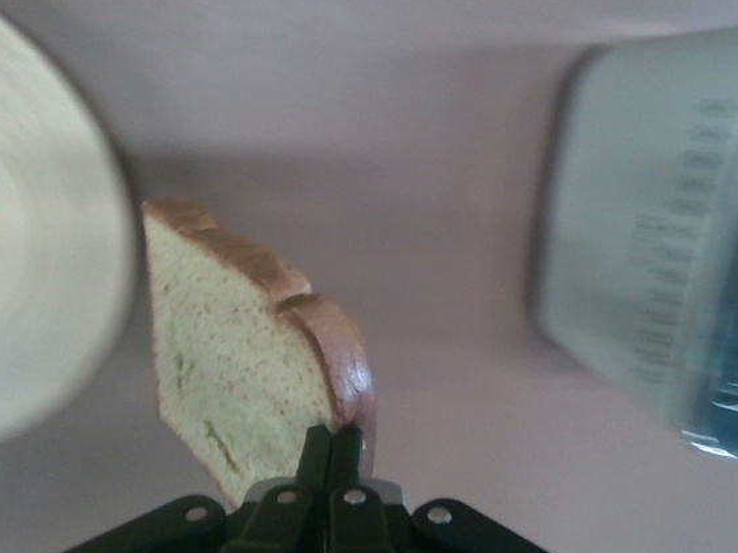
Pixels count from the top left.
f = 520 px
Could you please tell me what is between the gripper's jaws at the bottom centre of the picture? A slice of bread
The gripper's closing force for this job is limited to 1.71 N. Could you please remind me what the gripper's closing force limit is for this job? 1.71 N
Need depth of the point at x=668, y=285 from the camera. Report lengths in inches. approx. 11.2 in
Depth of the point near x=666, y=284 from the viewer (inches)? approx. 11.2 in
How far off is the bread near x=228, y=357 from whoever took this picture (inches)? approx. 7.2 in
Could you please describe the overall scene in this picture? A black gripper is holding a slice of bread with a brown crust above a plain, pale surface. A round, light-coloured object is partly visible on the left, and a translucent container with printed markings is on the right. The container has something dark blue near the edge of the picture.
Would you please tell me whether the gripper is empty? No, the gripper is holding something.
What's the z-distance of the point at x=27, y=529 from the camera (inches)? approx. 16.1 in
